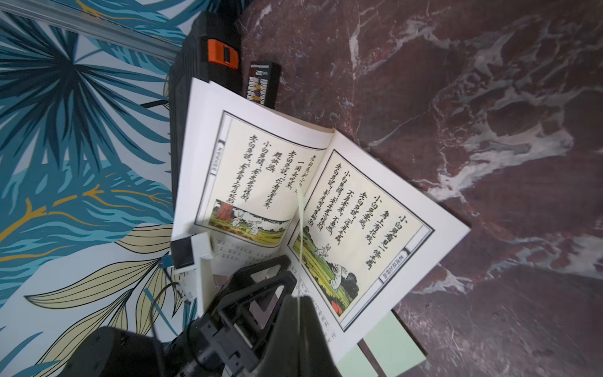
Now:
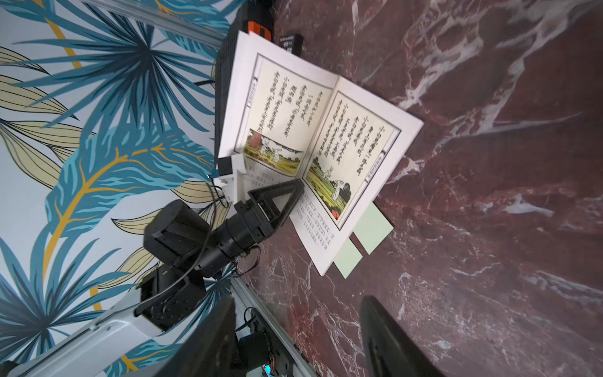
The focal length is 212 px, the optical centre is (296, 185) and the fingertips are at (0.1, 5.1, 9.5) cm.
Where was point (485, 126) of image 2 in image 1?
[580, 264]
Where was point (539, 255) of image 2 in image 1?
out of view
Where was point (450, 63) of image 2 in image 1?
[514, 155]
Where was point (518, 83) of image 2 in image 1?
out of view
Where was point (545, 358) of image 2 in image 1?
out of view
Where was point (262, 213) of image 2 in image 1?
[241, 339]
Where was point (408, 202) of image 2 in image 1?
[448, 330]
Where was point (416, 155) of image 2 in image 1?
[458, 268]
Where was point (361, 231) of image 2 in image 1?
[375, 344]
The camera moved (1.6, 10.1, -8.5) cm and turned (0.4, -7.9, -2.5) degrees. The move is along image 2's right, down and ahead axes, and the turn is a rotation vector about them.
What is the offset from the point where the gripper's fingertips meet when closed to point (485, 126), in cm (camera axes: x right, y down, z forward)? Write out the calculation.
In image 1: (580, 264)
Lens distortion: small
Without the rotation = (580, 264) rotated by (-0.4, 7.9, 2.5) degrees = (677, 301)
Shift in x = 677 - 485 = 192 px
Pixels from centre = 677 - 296 = 381 px
Depth = (focal length · move right - pixels from centre · move ahead) / shift = (212 · 1.6 - 381 · (-8.5)) / 192 = (339.2 - (-3238.5)) / 192 = 3577.7 / 192 = 18.6 cm
Right of the camera ≈ 16.7 cm
Down from the camera ≈ -4.8 cm
Offset = (right, down, depth) - fingertips = (16.7, -4.8, 18.6) - (0.1, 5.1, 9.5) = (16.6, -9.9, 9.1) cm
Would the fingertips close on that exact spot? no
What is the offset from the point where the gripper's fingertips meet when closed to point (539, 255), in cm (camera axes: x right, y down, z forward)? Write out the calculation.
In image 1: out of view, so can't triangulate
Depth ≈ 15.9 cm
Right of the camera ≈ 18.3 cm
Down from the camera ≈ 5.0 cm
Offset = (right, down, depth) - fingertips = (18.3, 5.0, 15.9) - (0.1, 5.1, 9.5) = (18.2, -0.1, 6.4) cm
Would the fingertips close on that exact spot? no
